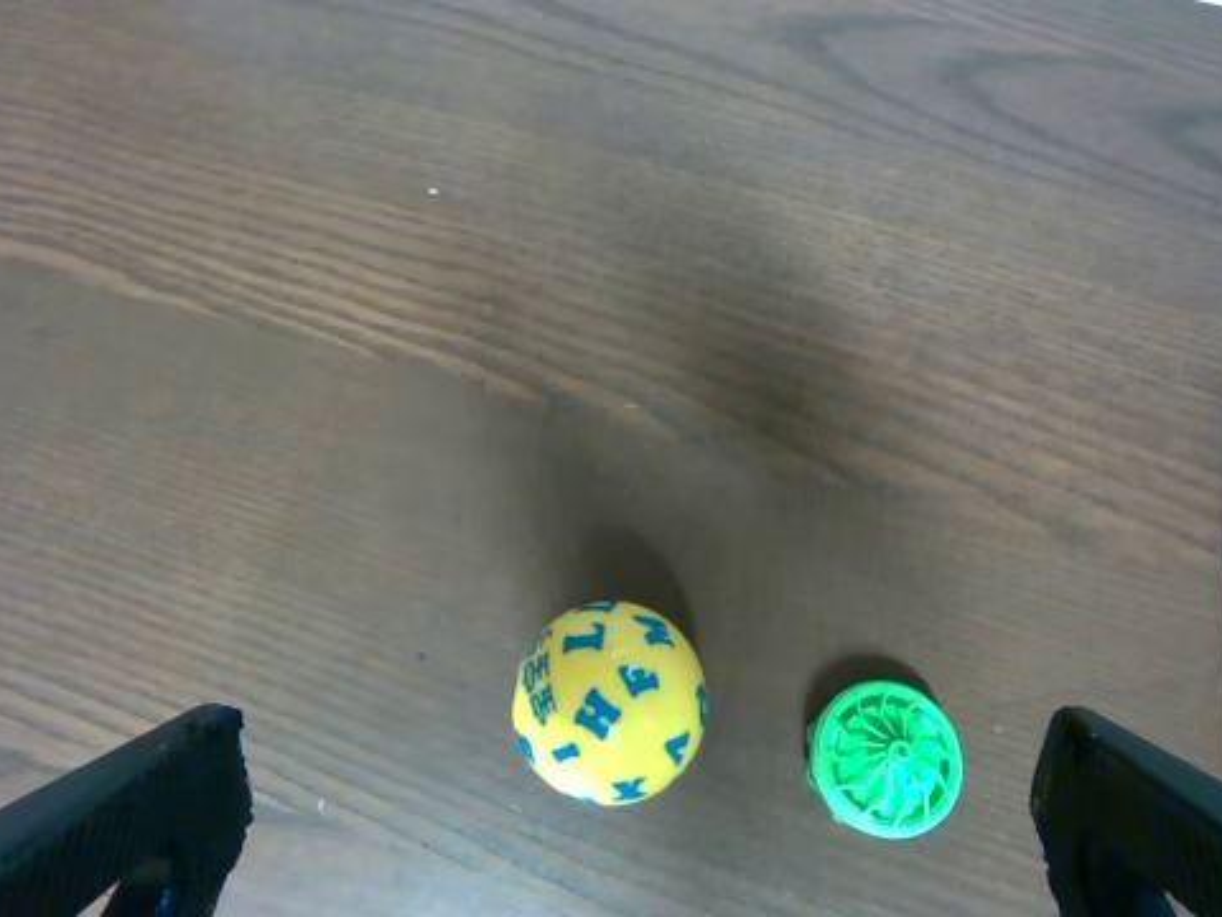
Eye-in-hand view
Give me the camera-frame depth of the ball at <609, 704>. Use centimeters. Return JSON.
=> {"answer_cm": 25.1}
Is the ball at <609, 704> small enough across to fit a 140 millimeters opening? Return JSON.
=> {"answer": true}
